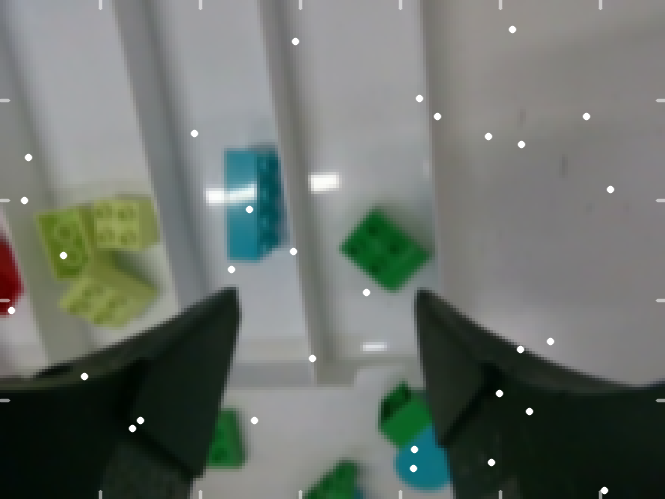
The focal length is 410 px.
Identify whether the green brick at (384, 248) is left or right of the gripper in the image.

Right!

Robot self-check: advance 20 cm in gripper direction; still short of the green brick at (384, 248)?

No

